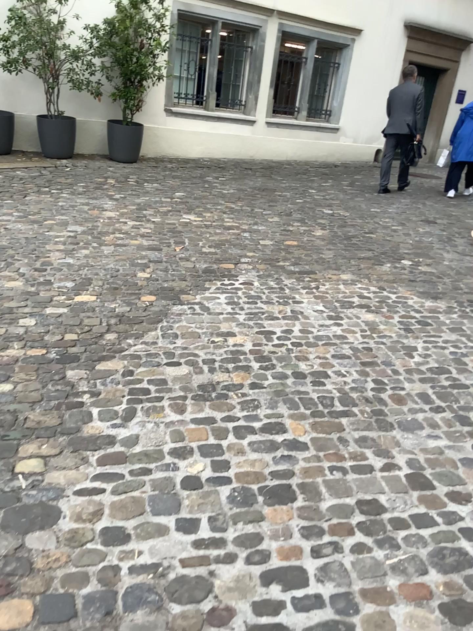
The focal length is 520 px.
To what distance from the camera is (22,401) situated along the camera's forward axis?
2.19 m

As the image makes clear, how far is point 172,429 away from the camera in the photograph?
2.08 metres

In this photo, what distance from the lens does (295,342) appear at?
2883 millimetres

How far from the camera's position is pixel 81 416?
6.95 ft

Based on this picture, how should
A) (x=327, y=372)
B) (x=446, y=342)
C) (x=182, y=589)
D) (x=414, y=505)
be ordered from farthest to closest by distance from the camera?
(x=446, y=342) > (x=327, y=372) > (x=414, y=505) > (x=182, y=589)

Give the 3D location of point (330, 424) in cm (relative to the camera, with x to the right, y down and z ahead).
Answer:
(40, 49, 221)

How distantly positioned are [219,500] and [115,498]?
341 mm

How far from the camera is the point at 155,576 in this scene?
146cm

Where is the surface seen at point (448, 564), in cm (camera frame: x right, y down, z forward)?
(64, 77, 158)

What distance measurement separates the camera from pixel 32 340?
2678 mm

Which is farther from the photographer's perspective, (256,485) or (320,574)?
(256,485)

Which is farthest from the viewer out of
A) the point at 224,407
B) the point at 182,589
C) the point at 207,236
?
the point at 207,236

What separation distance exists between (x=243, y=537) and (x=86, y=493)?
541 mm

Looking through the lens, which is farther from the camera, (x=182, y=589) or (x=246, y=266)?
(x=246, y=266)

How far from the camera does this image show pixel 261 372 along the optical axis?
255 centimetres

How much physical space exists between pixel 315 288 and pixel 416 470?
188cm

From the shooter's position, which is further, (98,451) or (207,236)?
(207,236)

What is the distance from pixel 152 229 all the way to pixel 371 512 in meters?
3.50

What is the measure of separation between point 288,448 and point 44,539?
0.92 metres

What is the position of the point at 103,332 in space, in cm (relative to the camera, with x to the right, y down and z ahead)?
(-71, 13, 280)

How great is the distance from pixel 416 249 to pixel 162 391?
342 centimetres

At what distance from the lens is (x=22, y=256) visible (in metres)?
3.77

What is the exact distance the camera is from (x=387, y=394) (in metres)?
2.47
